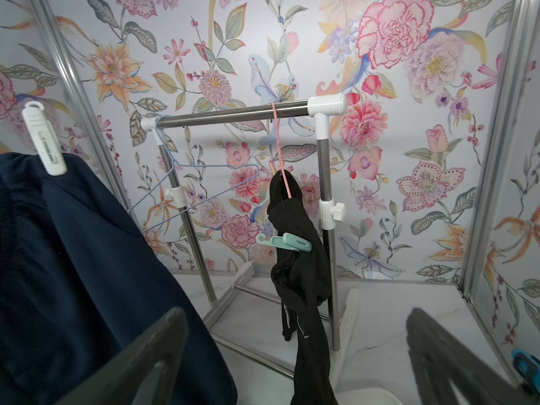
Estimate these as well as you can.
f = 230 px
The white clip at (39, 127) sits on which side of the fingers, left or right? left
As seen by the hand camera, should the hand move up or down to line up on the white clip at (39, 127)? up
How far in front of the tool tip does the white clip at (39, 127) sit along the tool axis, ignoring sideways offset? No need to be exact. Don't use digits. fourteen centimetres
